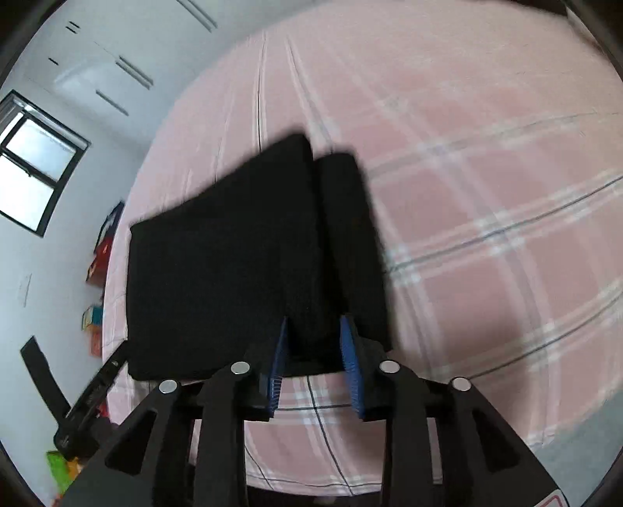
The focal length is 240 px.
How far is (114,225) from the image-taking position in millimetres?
1270

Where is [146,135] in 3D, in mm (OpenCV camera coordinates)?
(-1671, -1279, 1793)

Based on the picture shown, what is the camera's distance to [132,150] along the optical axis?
6.184 ft

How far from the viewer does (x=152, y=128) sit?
1.750m

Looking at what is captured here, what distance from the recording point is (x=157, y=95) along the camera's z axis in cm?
146.0

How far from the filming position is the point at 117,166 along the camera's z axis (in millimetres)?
1724

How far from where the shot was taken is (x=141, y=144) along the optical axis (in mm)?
1867

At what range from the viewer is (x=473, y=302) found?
118 millimetres

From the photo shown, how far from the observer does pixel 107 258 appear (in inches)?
47.44

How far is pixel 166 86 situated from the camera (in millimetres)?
1416
